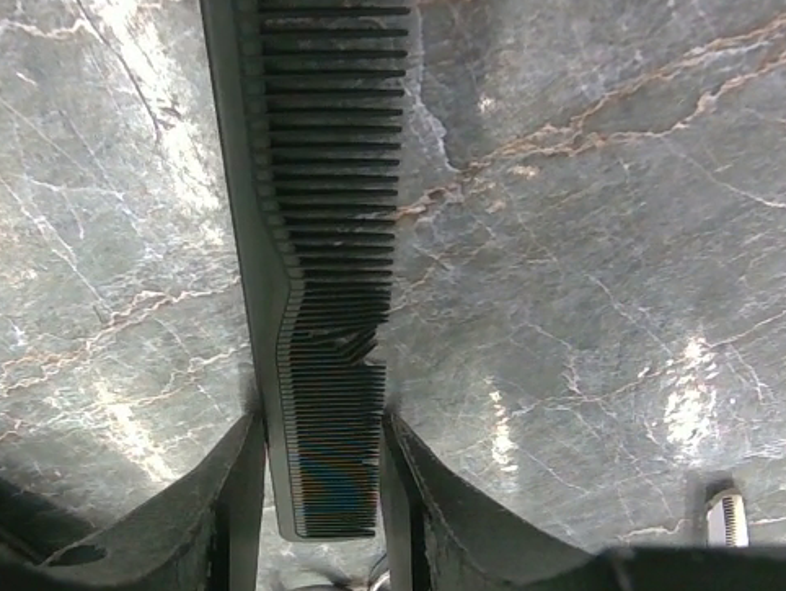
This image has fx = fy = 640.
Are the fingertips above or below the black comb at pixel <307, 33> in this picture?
Below.
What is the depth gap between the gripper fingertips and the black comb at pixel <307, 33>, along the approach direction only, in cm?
Approximately 1.0 centimeters.
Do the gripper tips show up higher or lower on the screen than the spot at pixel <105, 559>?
Higher.
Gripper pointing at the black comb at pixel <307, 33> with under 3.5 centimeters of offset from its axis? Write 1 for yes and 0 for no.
0
